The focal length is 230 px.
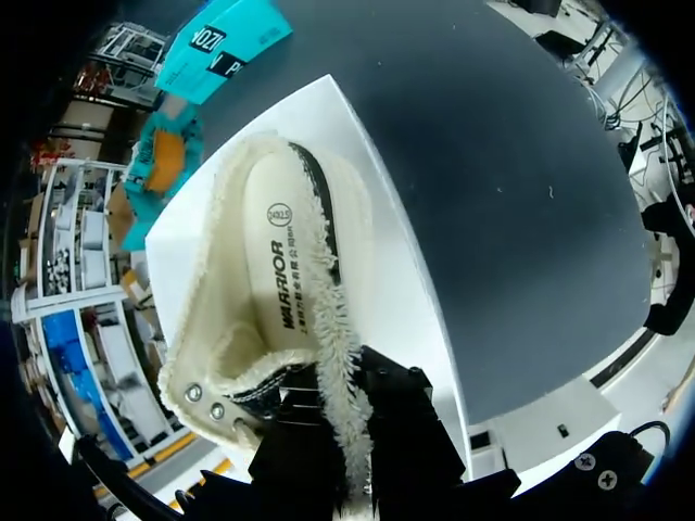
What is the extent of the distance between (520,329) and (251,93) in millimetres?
567

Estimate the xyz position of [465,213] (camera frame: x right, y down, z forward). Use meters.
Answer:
(0.121, -0.059, 0.226)

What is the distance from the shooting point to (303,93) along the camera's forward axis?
122mm

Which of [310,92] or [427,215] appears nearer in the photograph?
[310,92]

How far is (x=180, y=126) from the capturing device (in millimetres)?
1120

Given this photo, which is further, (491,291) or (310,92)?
(491,291)

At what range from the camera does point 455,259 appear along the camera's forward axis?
0.764ft

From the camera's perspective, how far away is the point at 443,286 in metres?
0.238

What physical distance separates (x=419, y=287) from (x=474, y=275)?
0.151m

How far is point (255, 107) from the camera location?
305 millimetres

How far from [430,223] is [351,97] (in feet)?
0.679

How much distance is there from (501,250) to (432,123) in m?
0.170

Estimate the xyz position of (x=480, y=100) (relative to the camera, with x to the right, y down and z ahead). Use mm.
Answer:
(162, -214, 203)

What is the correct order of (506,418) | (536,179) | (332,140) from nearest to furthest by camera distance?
(332,140) < (536,179) < (506,418)

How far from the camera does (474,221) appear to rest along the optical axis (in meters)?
0.224

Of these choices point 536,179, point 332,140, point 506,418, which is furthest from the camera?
point 506,418

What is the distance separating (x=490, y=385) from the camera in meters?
0.224

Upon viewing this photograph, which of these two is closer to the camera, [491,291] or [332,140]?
[332,140]

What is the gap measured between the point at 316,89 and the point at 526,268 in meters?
0.266

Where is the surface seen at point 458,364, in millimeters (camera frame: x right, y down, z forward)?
(124, 116, 235)

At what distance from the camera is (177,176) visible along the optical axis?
117.5cm

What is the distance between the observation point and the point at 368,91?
0.247 meters

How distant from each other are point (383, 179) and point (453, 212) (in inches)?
5.91
